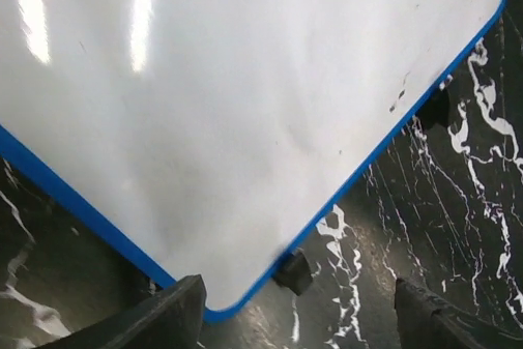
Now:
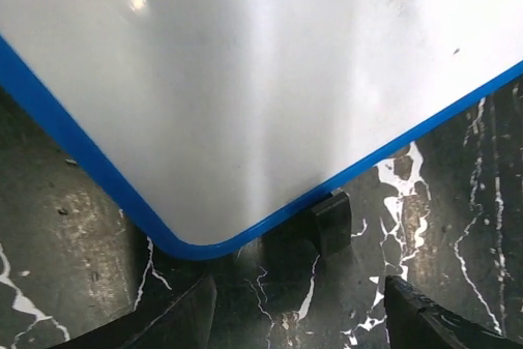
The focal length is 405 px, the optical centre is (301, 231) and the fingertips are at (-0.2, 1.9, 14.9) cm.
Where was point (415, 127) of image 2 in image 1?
[332, 197]
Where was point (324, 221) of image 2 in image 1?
[294, 272]
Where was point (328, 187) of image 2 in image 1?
[289, 250]
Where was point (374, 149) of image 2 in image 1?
[311, 217]
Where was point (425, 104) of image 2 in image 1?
[333, 183]
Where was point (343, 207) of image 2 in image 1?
[302, 259]
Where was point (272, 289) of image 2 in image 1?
[270, 327]
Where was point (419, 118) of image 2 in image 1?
[333, 191]
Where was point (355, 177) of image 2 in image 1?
[304, 237]
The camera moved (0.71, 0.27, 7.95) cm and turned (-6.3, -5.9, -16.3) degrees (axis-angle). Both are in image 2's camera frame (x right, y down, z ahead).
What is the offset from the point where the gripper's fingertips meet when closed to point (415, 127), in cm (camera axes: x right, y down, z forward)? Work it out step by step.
In image 1: (332, 197)
Lens distortion: small
Corrected for the turn = (332, 197) rotated by (6.3, 5.9, 16.3) degrees = (390, 168)
Shift in y = 168 − 127 = 41 px
Pixels from centre = 168 − 231 = -63 px
Depth = (focal length × move down − pixels from centre × move ahead) / shift = (405 × 0.27 − (-63) × 7.95) / 41 = (109.35 − (-500.85)) / 41 = 610.2 / 41 = 14.9 cm
Right of the camera = (x − centre x) × depth / focal length = (415 − 301) × 14.9 / 405 = 4.2 cm
Down from the camera = (y − centre y) × depth / focal length = (127 − 231) × 14.9 / 405 = -3.8 cm
From the fingertips = (right, down, depth) − fingertips = (4.2, -3.8, 14.9) − (-0.2, 1.9, 14.9) = (4.4, -5.7, 0.0) cm
Between the fingers? no
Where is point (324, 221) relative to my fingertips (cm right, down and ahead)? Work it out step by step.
In image 1: (294, 272)
Lens distortion: small
Corrected for the turn = (294, 272) rotated by (6.3, 5.9, 16.3) degrees = (330, 230)
Shift in y = 230 − 221 = 9 px, too small to triangulate
Estimated depth ≈ 13.2 cm
Right of the camera = (x − centre x) × depth / focal length = (324 − 301) × 13.2 / 405 = 0.7 cm
Down from the camera = (y − centre y) × depth / focal length = (221 − 231) × 13.2 / 405 = -0.3 cm
From the fingertips = (right, down, depth) − fingertips = (0.7, -0.3, 13.2) − (-0.2, 1.9, 14.9) = (0.9, -2.2, -1.7) cm
Between the fingers? no
